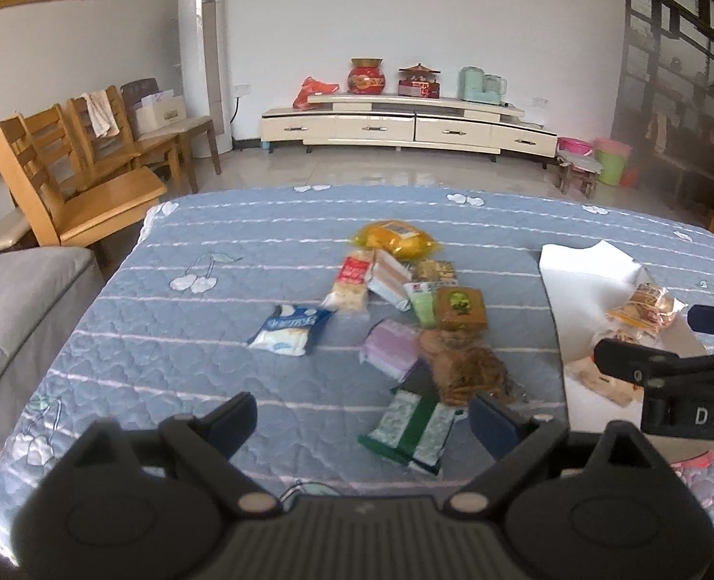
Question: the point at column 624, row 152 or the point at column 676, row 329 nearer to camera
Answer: Going with the point at column 676, row 329.

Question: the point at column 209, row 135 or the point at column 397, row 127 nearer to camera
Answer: Going with the point at column 209, row 135.

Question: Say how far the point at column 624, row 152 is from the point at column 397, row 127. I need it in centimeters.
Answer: ~183 cm

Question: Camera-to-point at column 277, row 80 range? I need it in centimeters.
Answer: Roughly 259 cm.

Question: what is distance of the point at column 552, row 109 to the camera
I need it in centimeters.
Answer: I'd estimate 235 cm.

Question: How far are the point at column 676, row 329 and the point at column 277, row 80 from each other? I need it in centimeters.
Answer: Best guess: 309 cm.

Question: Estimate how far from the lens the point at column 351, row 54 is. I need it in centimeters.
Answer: About 242 cm from the camera.

